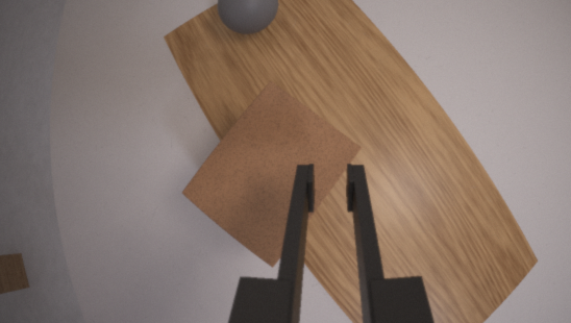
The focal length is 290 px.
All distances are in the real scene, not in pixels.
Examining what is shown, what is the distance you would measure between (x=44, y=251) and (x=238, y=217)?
5.175ft

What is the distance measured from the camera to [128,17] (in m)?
0.330

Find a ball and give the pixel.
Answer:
(247, 4)

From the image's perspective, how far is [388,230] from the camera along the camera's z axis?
0.273 m

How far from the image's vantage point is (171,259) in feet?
0.927

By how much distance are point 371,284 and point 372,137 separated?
0.756 feet

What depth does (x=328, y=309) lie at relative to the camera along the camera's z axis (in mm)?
267

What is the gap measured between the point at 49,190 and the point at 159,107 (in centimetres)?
135.1

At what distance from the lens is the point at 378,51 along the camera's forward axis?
0.986ft

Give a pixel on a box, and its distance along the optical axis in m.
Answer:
(266, 170), 0.188 m

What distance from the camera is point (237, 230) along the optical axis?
0.603 feet

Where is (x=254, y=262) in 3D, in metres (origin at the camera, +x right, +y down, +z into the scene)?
(-0.033, 0.100, 0.278)

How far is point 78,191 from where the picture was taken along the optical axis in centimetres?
29.9

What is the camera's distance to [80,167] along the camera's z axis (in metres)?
0.303

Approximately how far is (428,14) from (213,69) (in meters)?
0.279

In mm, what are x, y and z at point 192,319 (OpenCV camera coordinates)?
(-106, 169, 272)
